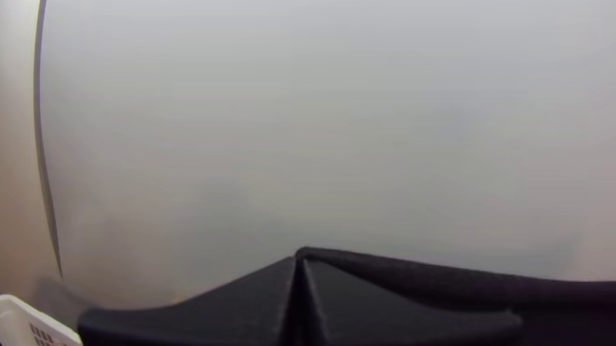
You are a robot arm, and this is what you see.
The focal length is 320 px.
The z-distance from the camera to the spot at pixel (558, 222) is 0.570 metres.
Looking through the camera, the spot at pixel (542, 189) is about 0.544 metres away.
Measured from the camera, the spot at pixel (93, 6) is 0.456 metres away.
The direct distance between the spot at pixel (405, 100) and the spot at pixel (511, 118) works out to 0.201 metres.
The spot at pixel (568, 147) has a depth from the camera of 0.503 metres.
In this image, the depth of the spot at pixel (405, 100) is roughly 0.500 metres.
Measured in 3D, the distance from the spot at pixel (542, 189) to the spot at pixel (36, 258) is 1.343 metres.
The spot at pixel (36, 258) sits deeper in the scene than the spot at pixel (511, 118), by 0.213 metres.
